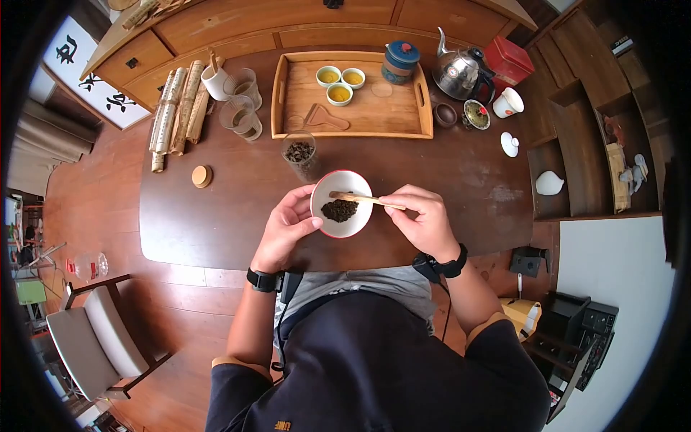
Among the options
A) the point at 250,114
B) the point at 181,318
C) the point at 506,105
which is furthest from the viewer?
the point at 181,318

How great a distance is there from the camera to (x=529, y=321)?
974 mm

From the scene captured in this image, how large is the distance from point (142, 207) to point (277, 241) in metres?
0.487

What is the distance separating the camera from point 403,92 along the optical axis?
489 millimetres

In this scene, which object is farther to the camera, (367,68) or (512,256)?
(512,256)

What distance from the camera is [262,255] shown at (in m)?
0.354

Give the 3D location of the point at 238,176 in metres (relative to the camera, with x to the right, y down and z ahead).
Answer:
(-0.245, -0.086, 0.471)

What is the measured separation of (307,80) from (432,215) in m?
0.433

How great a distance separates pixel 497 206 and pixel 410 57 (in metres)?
0.443

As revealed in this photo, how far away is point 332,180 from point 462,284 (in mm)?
311

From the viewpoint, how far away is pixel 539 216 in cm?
134.1

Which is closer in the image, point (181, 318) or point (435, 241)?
point (435, 241)

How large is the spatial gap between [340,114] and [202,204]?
395 mm

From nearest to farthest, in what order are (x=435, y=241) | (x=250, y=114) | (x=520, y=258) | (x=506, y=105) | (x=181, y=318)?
(x=435, y=241) → (x=250, y=114) → (x=506, y=105) → (x=181, y=318) → (x=520, y=258)

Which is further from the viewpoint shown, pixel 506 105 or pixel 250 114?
pixel 506 105

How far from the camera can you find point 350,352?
0.917 feet

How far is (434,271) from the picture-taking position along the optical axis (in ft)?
1.222

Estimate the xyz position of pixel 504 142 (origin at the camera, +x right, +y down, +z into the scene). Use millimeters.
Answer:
(477, -208, 500)

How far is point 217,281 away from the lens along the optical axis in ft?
3.402

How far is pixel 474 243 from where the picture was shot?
49.1cm

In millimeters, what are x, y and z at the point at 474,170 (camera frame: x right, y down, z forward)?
(345, -113, 499)

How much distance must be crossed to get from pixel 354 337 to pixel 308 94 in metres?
0.521

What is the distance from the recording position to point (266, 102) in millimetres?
502
